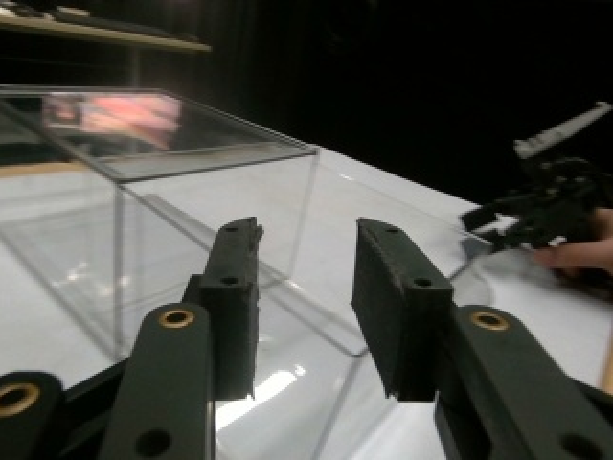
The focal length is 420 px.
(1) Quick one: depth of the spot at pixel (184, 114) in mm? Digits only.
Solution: 320
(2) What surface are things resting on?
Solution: A white tabletop
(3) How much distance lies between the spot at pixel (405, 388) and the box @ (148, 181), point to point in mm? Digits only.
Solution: 150
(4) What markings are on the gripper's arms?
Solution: Brass-coloured rings around round holes
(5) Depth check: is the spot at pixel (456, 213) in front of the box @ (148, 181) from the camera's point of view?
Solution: nope
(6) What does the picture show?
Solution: A dark two-fingered gripper reaches toward clear, see-through box-like containers, with a hand and another black device at the right.
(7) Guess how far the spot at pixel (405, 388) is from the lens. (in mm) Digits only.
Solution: 81
